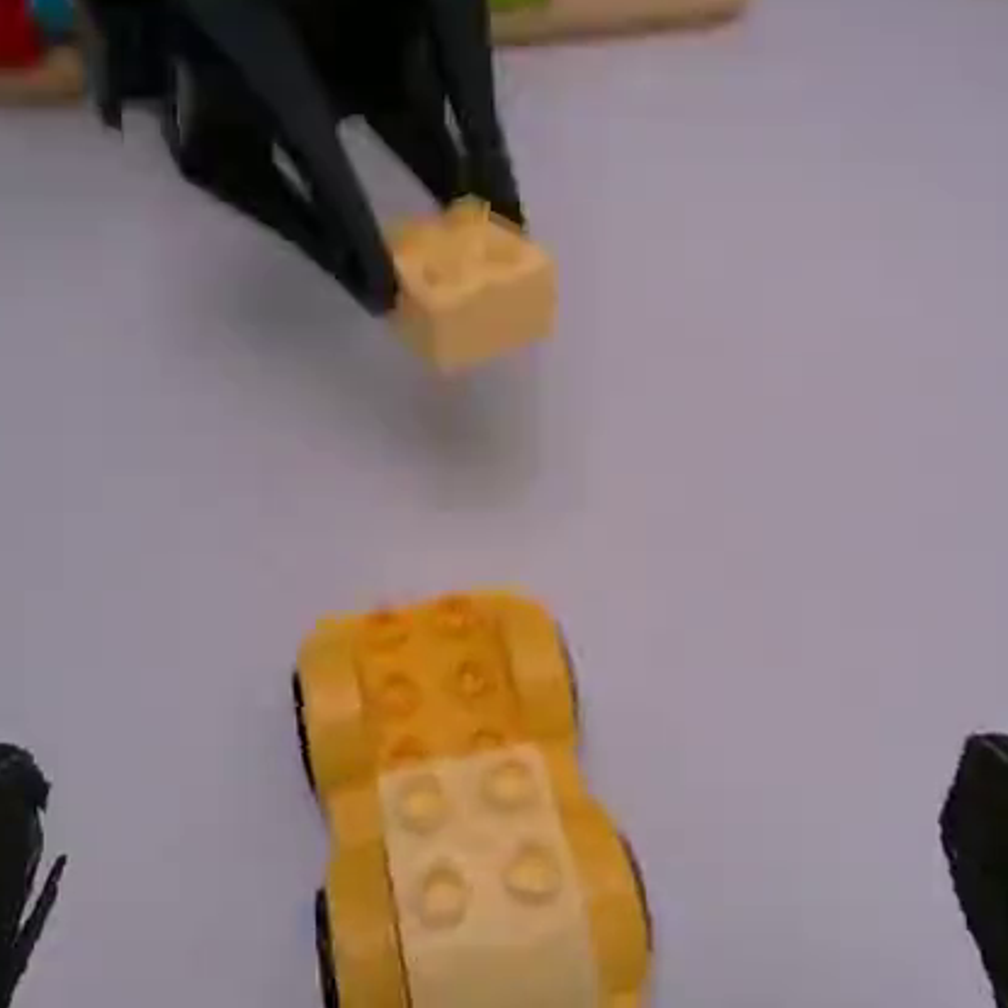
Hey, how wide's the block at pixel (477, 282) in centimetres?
3.5

